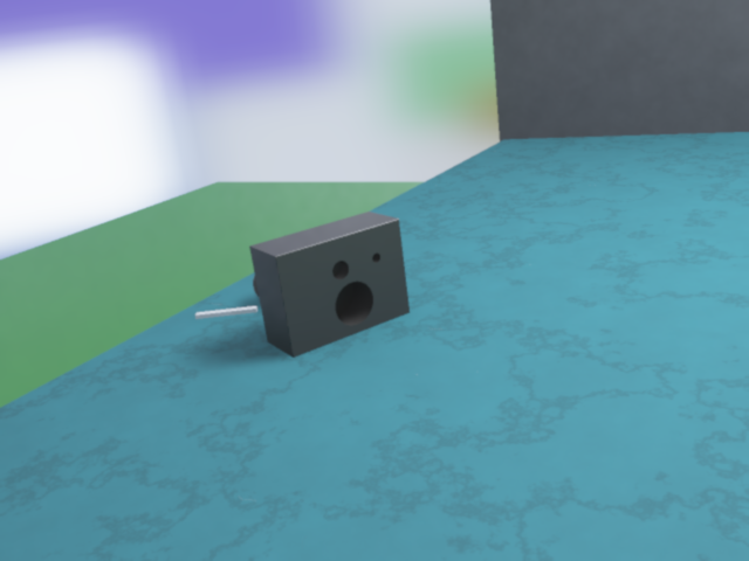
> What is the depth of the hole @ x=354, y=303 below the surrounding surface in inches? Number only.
1.6
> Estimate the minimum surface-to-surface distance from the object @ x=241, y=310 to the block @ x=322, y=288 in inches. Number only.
3.8
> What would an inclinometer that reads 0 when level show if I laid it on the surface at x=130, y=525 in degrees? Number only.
0
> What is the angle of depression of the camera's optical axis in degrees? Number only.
19
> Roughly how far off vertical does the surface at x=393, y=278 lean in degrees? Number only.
0
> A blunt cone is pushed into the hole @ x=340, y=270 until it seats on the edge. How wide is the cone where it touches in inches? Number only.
0.8
